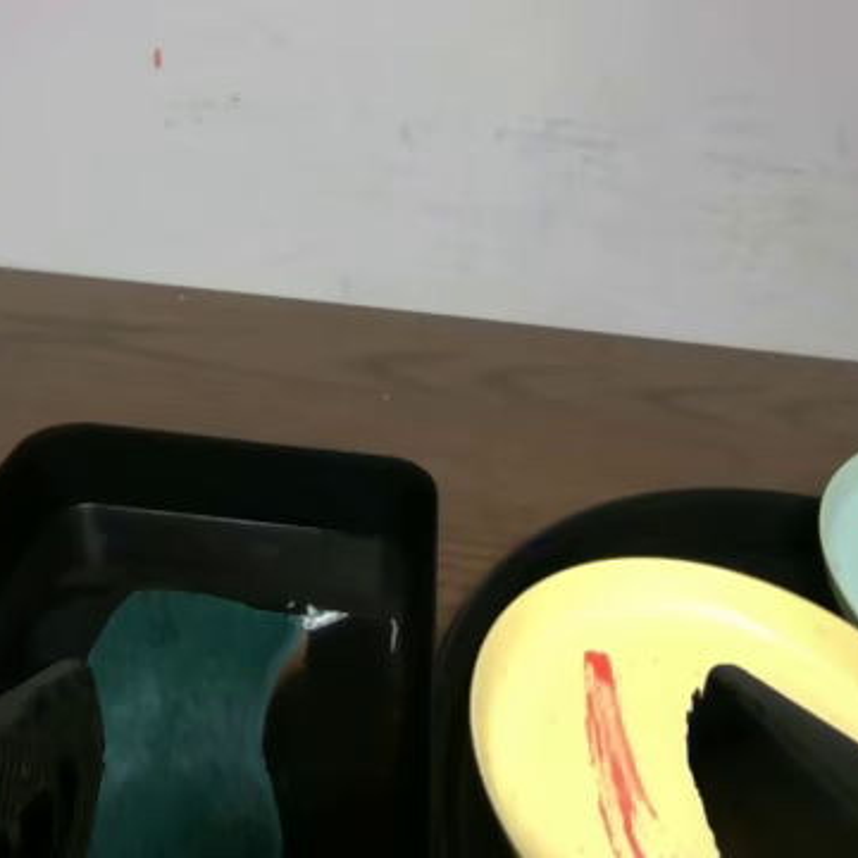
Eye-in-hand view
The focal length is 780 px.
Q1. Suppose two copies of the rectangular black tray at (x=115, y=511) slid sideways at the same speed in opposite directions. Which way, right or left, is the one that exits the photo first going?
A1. left

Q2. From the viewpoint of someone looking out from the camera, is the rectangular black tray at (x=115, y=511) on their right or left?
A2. left

